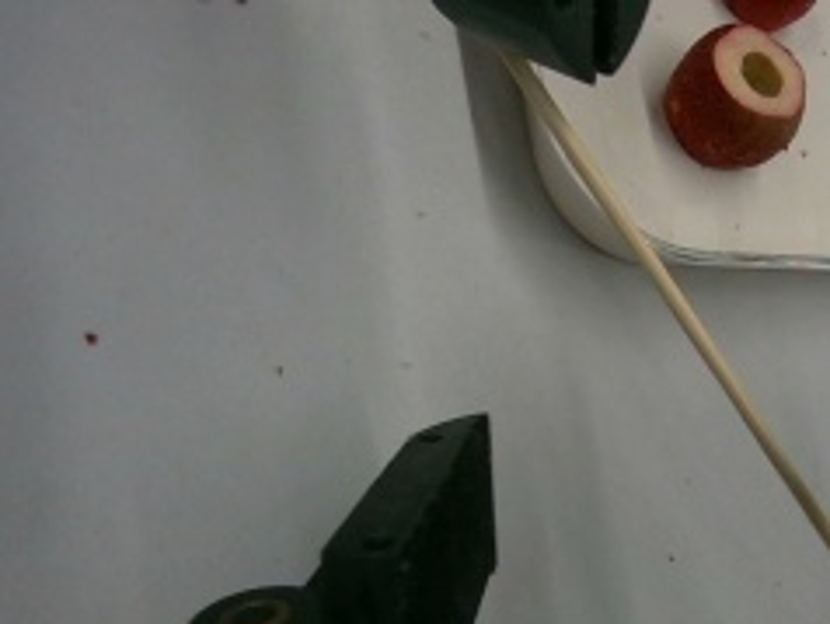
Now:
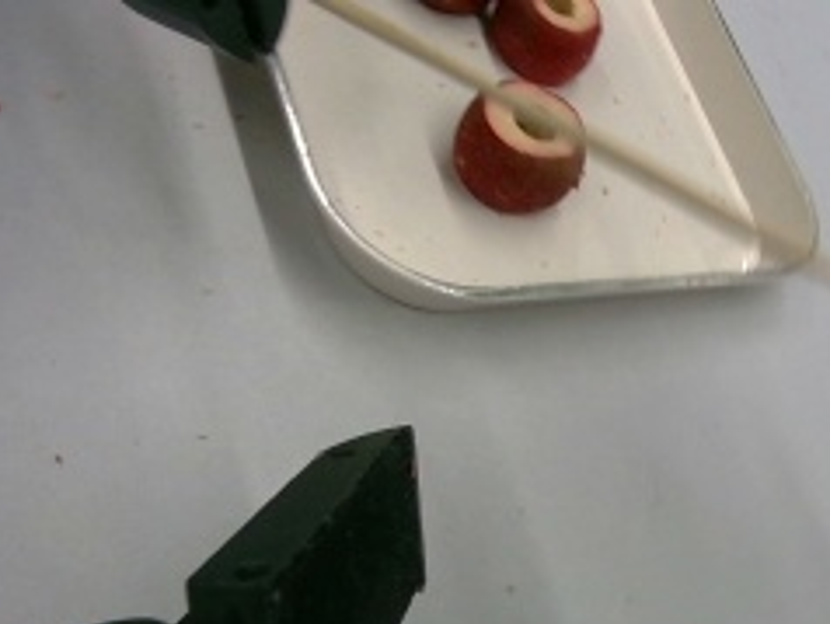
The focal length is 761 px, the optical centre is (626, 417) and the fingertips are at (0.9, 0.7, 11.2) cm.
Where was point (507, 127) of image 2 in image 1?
[733, 77]
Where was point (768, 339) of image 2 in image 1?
out of view
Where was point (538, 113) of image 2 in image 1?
[764, 65]
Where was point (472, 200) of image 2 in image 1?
[678, 149]
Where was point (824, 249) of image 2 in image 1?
out of view
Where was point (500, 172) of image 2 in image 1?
[716, 124]
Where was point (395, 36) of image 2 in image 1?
out of view
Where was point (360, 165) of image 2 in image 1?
[577, 96]
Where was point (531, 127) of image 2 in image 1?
[756, 80]
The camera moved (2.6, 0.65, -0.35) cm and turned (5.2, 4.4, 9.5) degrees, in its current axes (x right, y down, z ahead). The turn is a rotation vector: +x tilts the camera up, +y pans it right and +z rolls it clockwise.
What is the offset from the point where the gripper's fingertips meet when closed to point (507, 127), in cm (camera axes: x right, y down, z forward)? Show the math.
Same point in image 1: (733, 77)
Lens distortion: small
Corrected for the turn = (733, 77) rotated by (-5.2, -4.4, -9.5) degrees = (622, 150)
Disparity in x = 622 − 507 = 115 px
Pixels from centre = 622 − 626 = -4 px
Depth = (focal length × move right − pixels from centre × move ahead) / disparity = (761 × 2.6 − (-4) × (-0.35)) / 115 = (1978.6 − 1.4) / 115 = 1977.2 / 115 = 17.2 cm
Right of the camera = (x − centre x) × depth / focal length = (507 − 626) × 17.2 / 761 = -2.7 cm
Down from the camera = (y − centre y) × depth / focal length = (127 − 417) × 17.2 / 761 = -6.6 cm
From the fingertips = (right, down, depth) − fingertips = (-2.7, -6.6, 17.2) − (0.9, 0.7, 11.2) = (-3.6, -7.3, 6.0) cm
Between the fingers? no
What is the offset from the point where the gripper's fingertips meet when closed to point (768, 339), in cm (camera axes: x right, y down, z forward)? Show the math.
Same point in image 1: out of view, so can't triangulate
Estimated depth ≈ 22.6 cm
Right of the camera = (x − centre x) × depth / focal length = (768 − 626) × 22.6 / 761 = 4.2 cm
Down from the camera = (y − centre y) × depth / focal length = (339 − 417) × 22.6 / 761 = -2.3 cm
From the fingertips = (right, down, depth) − fingertips = (4.2, -2.3, 22.6) − (0.9, 0.7, 11.2) = (3.3, -3.0, 11.4) cm
Between the fingers? no
